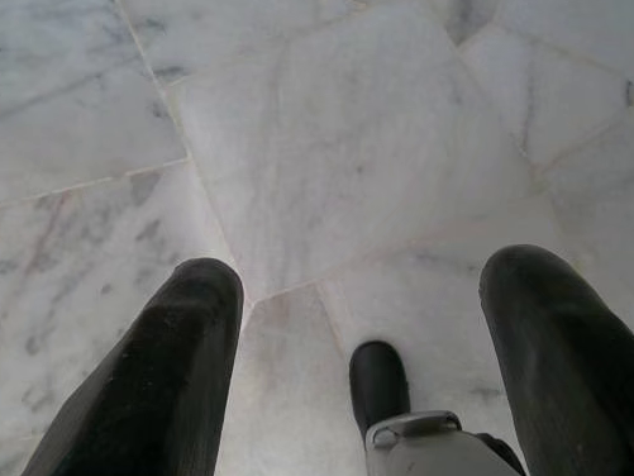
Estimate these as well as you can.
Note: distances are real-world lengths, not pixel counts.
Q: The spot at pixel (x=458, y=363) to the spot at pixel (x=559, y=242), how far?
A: Around 203 millimeters.
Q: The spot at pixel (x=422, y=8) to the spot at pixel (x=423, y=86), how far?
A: Around 107 millimeters.
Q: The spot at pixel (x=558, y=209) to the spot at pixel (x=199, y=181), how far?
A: Around 468 millimeters.
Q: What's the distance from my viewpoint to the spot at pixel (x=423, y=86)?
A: Around 681 millimeters.
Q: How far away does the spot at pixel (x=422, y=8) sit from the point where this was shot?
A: Around 691 millimeters.
